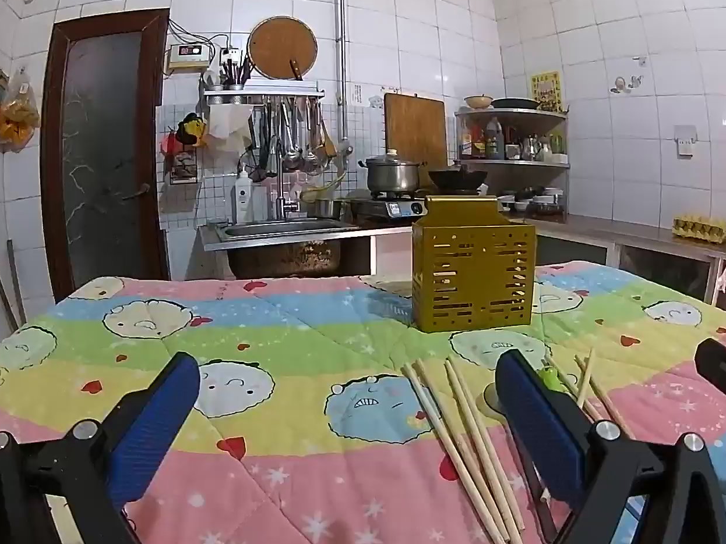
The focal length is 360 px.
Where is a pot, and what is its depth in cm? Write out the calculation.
Position in the image: (389, 174)
Edge pixels: (368, 172), (418, 171)
Size in pixels = sqrt((418 - 368)^2 + (172 - 171)^2) = 50 px
Physical size ≈ 23.1 cm
Distance = focal length * physical size / size in pixels = 360 * 23.1 / 50 = 166.3 cm
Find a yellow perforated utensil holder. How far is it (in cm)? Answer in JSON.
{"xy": [473, 260], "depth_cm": 41.1}
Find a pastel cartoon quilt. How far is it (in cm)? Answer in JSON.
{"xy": [305, 508], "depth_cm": 17.2}
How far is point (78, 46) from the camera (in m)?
1.187
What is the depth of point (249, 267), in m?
1.282
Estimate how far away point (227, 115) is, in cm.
143.2
